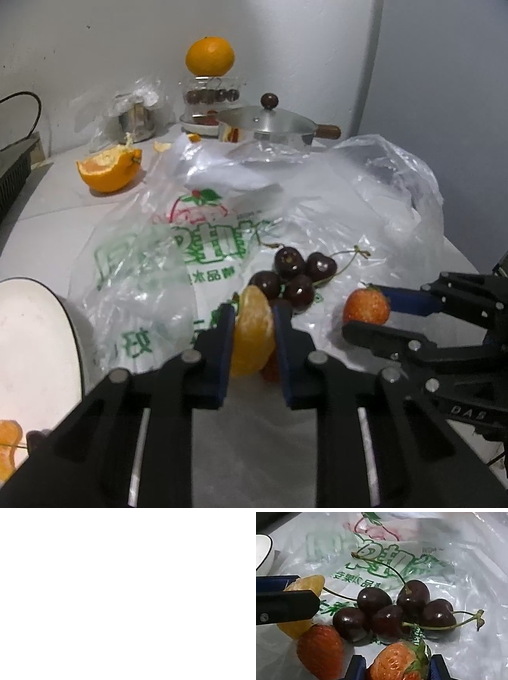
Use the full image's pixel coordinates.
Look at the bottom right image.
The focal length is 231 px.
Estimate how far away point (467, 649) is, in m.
0.153
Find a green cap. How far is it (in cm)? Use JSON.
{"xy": [398, 674], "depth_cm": 10.4}
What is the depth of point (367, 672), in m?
0.114
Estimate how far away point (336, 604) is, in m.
0.209
